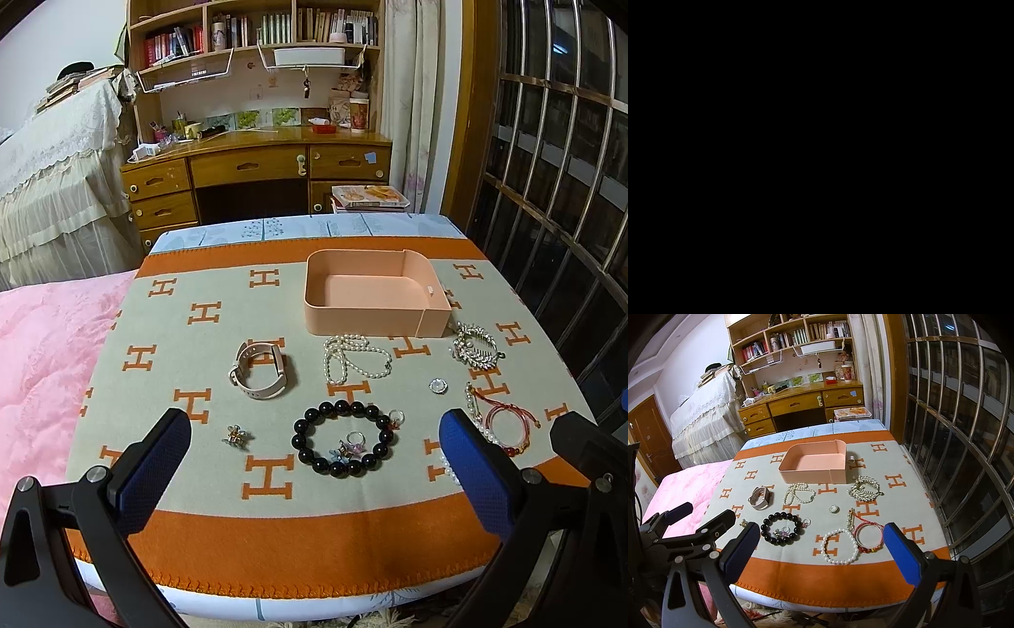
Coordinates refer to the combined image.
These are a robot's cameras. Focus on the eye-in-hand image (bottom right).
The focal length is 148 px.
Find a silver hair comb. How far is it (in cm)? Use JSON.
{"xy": [865, 491], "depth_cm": 33.6}
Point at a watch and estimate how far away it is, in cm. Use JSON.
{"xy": [760, 499], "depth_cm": 37.9}
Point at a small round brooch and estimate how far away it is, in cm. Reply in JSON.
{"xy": [833, 508], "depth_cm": 31.3}
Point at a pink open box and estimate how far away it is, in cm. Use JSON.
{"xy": [813, 464], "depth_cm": 43.6}
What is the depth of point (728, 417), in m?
1.182
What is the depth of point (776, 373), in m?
1.332
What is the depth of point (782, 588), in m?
0.210
